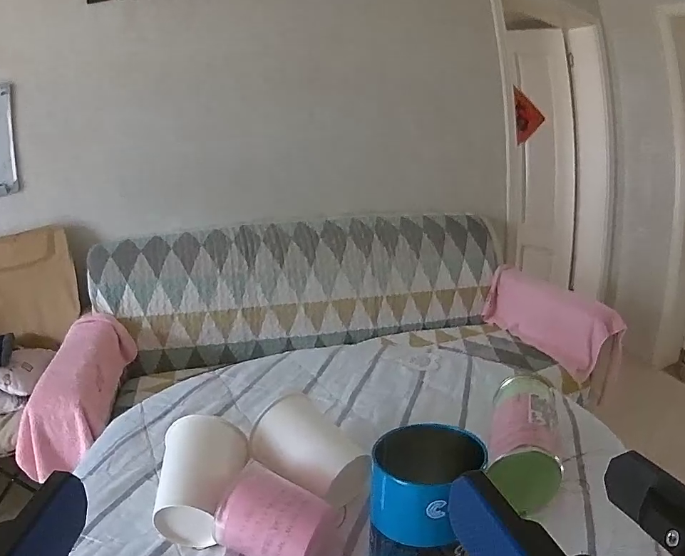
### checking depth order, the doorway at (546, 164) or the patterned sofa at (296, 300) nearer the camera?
patterned sofa

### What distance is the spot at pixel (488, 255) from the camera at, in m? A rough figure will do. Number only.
1.7

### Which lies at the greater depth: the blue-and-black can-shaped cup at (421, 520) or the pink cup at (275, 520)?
pink cup

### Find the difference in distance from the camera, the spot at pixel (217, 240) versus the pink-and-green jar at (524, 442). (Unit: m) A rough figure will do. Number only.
1.1

